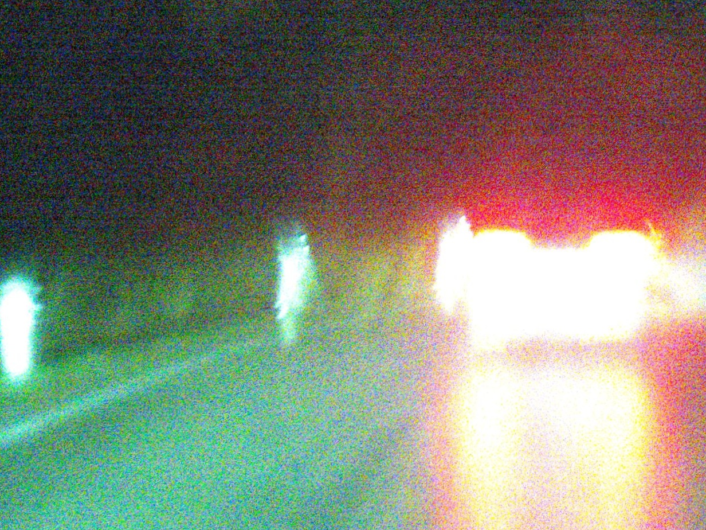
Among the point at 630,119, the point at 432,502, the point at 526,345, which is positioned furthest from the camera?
the point at 630,119

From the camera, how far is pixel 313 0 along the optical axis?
41843mm

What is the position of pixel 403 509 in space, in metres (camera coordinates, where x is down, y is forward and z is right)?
(1.19, 9.61, 0.25)

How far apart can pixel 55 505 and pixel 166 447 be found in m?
2.17

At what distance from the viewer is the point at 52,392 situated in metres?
15.1

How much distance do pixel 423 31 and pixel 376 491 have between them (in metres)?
29.8

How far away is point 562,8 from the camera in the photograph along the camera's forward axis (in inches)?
1591

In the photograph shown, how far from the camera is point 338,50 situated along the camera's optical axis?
136 feet

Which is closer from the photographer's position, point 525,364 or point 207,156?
point 525,364

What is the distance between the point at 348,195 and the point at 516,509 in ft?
104

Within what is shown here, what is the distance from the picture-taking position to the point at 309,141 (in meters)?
41.7

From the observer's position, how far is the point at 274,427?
42.6ft

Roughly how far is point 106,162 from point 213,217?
3566mm

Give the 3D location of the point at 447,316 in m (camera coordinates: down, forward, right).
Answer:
(0.49, 18.61, 0.89)

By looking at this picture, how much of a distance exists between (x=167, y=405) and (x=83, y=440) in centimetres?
166

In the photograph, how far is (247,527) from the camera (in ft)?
30.0

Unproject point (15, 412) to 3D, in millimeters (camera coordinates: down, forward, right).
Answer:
(1028, 13873, -2375)

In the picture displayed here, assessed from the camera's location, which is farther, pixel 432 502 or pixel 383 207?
pixel 383 207

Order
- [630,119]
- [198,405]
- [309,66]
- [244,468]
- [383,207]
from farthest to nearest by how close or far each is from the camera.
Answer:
1. [630,119]
2. [309,66]
3. [383,207]
4. [198,405]
5. [244,468]

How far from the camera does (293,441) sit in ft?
39.8

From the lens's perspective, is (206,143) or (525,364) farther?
(206,143)

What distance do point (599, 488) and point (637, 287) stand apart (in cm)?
802

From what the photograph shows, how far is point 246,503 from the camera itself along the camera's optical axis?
9822 millimetres
